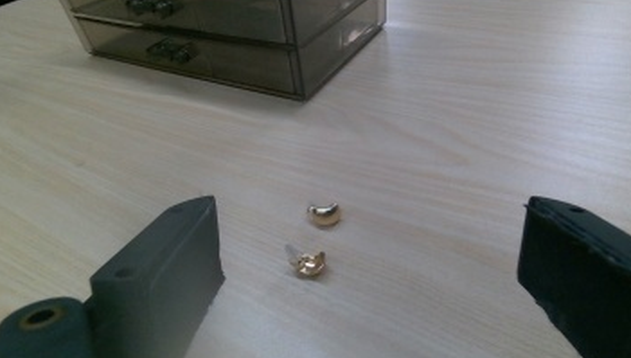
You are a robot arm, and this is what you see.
Find the distance between the spot at <283, 22> and the camera. Measure in cm.
Answer: About 23.0 cm.
Does the spot at <534, 96> fall at a range of less than 40 cm from the camera?
Answer: Yes.
Determine whether the spot at <534, 326> or the spot at <522, 107> is closer to the camera.
Answer: The spot at <534, 326>.
Can you tell me which is farther away, the spot at <124, 26> or the spot at <522, 337>?
Answer: The spot at <124, 26>.
Checking: how far is the spot at <534, 326> from the spot at <124, 26> (cm)?
Answer: About 32.9 cm.
Not the pixel distance, the real one: how far is the spot at <283, 22> from the spot at <522, 337> (cm)?
Answer: About 19.8 cm.
